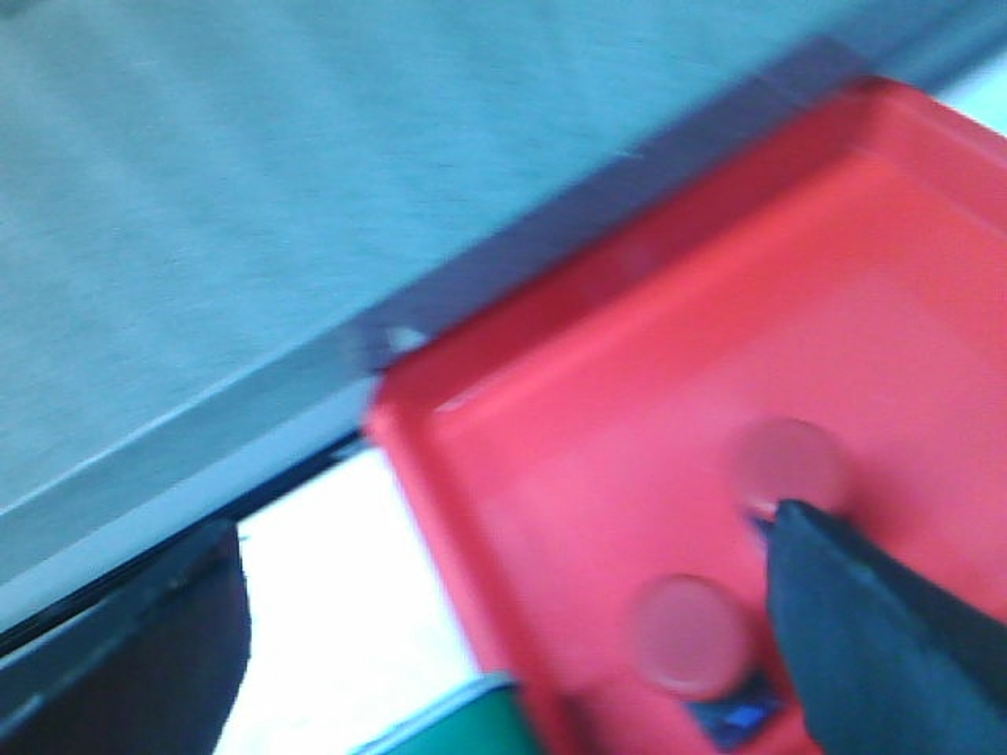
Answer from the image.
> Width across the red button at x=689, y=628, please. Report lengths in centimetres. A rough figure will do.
3 centimetres
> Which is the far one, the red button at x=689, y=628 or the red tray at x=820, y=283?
The red tray
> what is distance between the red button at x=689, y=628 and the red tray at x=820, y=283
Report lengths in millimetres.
208 millimetres
